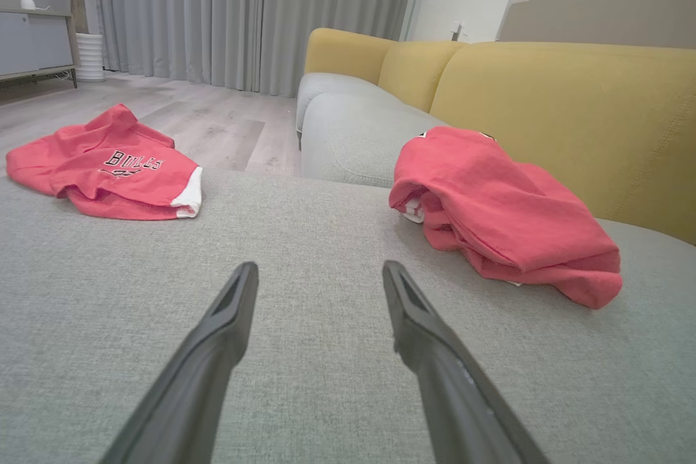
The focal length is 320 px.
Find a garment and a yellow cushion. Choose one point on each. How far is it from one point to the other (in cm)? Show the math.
Garment: at (500, 213), depth ≈ 25.2 cm
Yellow cushion: at (609, 113), depth ≈ 66.6 cm
Difference in the image plane ≈ 56.2 cm
Depth difference = 66.6 - 25.2 = 41.4 cm
Straight-line distance = √(difference in the image plane² + depth difference²) = √(56.2² + 41.4²) = 69.8 cm
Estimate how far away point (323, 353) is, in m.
0.186
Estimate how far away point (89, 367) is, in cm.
16.0
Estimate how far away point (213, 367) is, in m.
0.071
